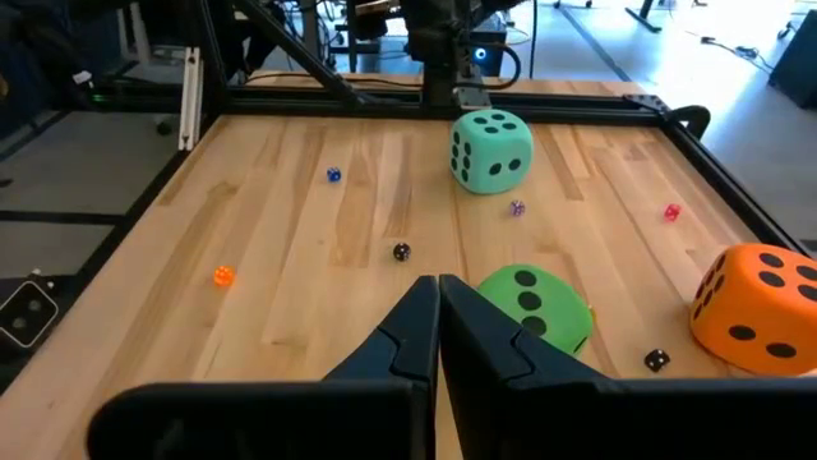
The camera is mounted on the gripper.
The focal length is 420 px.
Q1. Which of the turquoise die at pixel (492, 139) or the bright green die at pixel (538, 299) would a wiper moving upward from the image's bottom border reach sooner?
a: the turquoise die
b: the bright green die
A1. b

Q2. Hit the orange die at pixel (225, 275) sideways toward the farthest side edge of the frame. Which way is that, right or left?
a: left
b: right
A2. b

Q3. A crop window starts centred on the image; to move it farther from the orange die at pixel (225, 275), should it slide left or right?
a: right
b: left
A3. a

